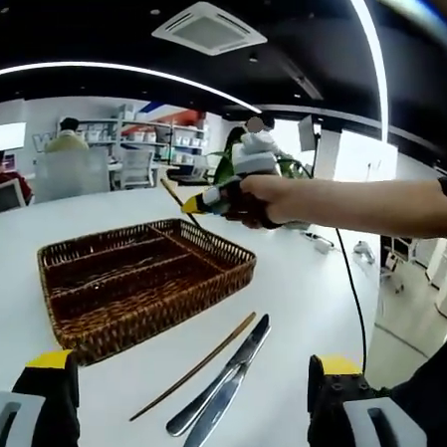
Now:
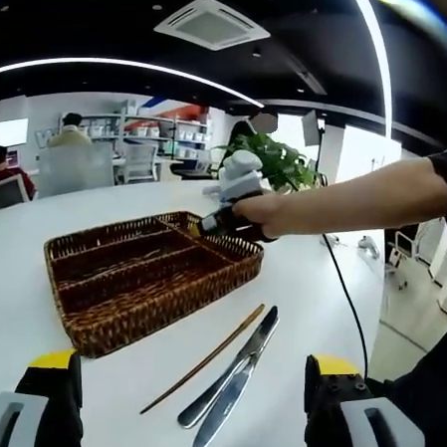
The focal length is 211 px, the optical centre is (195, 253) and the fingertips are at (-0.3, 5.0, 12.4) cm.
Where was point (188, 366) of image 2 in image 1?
[177, 376]
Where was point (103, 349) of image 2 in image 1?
[93, 357]
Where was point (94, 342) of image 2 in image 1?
[84, 351]
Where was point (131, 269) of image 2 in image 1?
[123, 277]
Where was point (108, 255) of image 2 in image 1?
[100, 263]
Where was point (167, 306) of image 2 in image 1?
[157, 315]
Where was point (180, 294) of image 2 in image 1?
[170, 303]
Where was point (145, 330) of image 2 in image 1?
[135, 338]
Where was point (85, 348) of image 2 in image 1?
[76, 356]
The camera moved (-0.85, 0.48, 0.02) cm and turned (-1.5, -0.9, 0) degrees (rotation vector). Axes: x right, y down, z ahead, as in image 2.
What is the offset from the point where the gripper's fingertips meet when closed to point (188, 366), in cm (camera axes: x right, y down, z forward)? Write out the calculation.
In image 1: (177, 376)
Lens distortion: too large to triangulate
Depth by eye ~ 20.8 cm
Right of the camera ~ -0.8 cm
Down from the camera ~ 12.4 cm
From the fingertips = (right, down, depth) - fingertips = (-0.8, 12.4, 20.8) - (-0.3, 5.0, 12.4) = (-0.5, 7.4, 8.4) cm
Between the fingers? no
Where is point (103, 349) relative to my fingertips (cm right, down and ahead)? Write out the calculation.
In image 1: (93, 357)
Lens distortion: too large to triangulate
Depth by eye ~ 19.7 cm
Right of the camera ~ -10.1 cm
Down from the camera ~ 10.5 cm
From the fingertips = (right, down, depth) - fingertips = (-10.1, 10.5, 19.7) - (-0.3, 5.0, 12.4) = (-9.8, 5.5, 7.3) cm
Between the fingers? no
